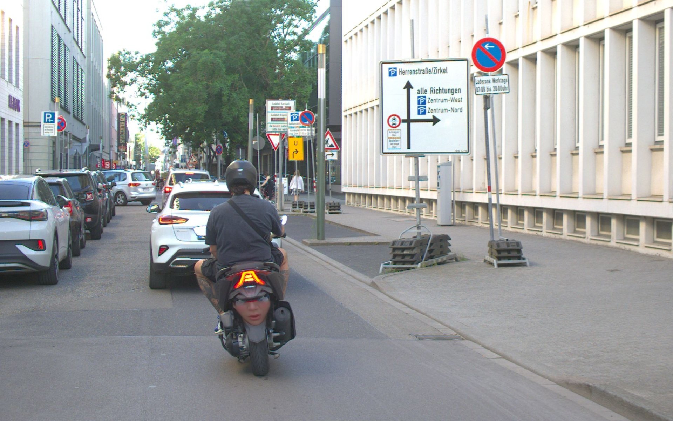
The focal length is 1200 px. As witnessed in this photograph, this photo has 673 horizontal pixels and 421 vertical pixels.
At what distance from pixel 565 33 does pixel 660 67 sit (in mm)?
5157

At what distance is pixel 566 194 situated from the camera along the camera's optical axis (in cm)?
2400

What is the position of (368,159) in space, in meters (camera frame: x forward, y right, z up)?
(49.53, 1.39, 1.90)

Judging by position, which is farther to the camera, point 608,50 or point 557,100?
point 557,100

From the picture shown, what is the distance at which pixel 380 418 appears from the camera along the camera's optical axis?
7952mm

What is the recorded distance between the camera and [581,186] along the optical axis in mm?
23822

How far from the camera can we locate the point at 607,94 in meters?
22.5

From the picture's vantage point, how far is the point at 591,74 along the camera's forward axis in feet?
74.1

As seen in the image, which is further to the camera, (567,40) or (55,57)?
(55,57)

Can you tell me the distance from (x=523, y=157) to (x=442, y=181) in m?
7.82

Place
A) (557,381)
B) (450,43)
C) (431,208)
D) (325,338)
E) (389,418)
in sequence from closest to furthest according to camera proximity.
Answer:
(389,418) < (557,381) < (325,338) < (450,43) < (431,208)

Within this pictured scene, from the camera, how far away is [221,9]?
66442mm

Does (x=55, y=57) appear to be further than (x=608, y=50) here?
Yes

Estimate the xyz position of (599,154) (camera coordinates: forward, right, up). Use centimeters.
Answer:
(2253, 497, 95)

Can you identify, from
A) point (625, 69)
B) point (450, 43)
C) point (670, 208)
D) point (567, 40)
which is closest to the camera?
point (670, 208)

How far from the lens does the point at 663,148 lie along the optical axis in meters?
19.8

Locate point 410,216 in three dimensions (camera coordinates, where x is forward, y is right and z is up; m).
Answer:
(37.03, 2.36, -0.32)

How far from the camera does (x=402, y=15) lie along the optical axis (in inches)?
1641

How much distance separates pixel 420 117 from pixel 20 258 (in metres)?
7.26

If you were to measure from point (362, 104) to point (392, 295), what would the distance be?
34.6 m

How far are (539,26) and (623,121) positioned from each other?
223 inches

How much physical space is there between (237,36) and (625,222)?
186 ft

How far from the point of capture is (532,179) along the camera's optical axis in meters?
26.4
